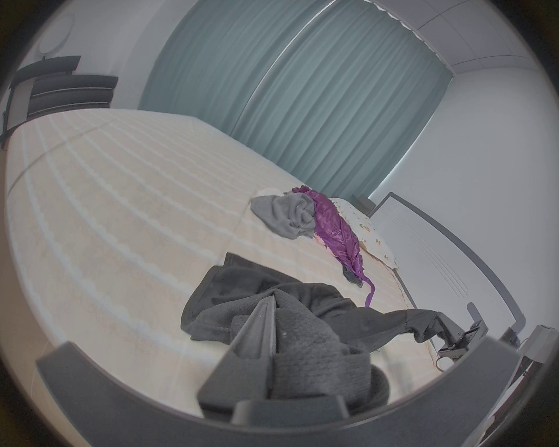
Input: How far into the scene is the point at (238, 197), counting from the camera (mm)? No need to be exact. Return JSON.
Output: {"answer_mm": 461}
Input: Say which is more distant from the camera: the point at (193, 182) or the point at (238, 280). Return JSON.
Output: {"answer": "point at (193, 182)"}
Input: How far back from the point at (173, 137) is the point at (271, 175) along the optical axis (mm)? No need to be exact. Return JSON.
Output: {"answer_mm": 352}
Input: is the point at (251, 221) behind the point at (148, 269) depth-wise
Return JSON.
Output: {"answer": true}
